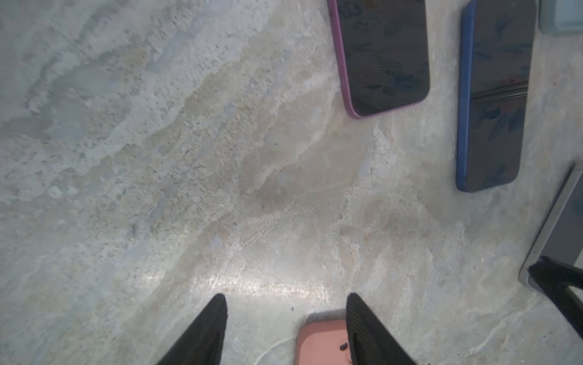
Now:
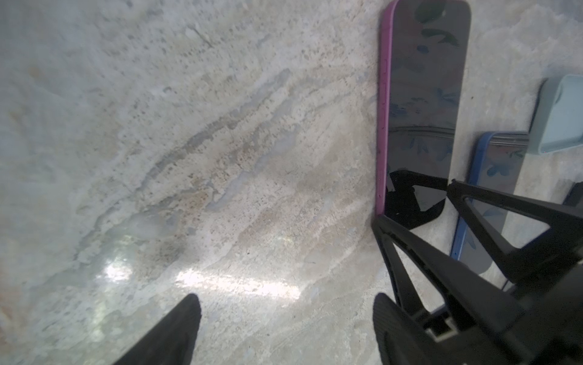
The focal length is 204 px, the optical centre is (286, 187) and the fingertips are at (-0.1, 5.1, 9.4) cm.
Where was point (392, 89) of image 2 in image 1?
out of view
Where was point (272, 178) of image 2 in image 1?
[213, 40]
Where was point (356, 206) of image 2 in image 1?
[317, 82]
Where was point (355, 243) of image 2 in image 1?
[323, 127]
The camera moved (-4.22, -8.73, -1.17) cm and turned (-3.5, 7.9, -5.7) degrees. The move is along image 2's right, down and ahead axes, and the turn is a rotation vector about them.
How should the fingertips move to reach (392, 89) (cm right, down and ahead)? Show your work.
In image 1: out of view, so can't triangulate
Estimated depth ≈ 12.8 cm
Right of the camera ≈ 6.7 cm
Down from the camera ≈ -5.8 cm
From the fingertips = (right, down, depth) - fingertips = (6.7, -5.8, 12.8) - (-0.1, 5.1, 9.4) = (6.8, -10.9, 3.4) cm
Between the fingers? no
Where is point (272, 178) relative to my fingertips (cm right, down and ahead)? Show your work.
In image 1: (213, 40)
Lens distortion: small
Corrected for the turn = (213, 40) rotated by (3.5, -7.9, 5.7) degrees = (192, 2)
Parallax in y = 2 - 178 = -176 px
Pixels from centre = 2 - 187 = -185 px
Depth = (focal length * move down - pixels from centre * move ahead) / parallax = (204 * (-8.73) - (-185) * (-1.17)) / (-176) = (-1780.92 - 216.45) / (-176) = -1997.37 / (-176) = 11.3 cm
Right of the camera = (x - centre x) * depth / focal length = (272 - 286) * 11.3 / 204 = -0.8 cm
Down from the camera = (y - centre y) * depth / focal length = (178 - 187) * 11.3 / 204 = -0.5 cm
From the fingertips = (right, down, depth) - fingertips = (-0.8, -0.5, 11.3) - (-0.1, 5.1, 9.4) = (-0.7, -5.6, 1.9) cm
Between the fingers? no
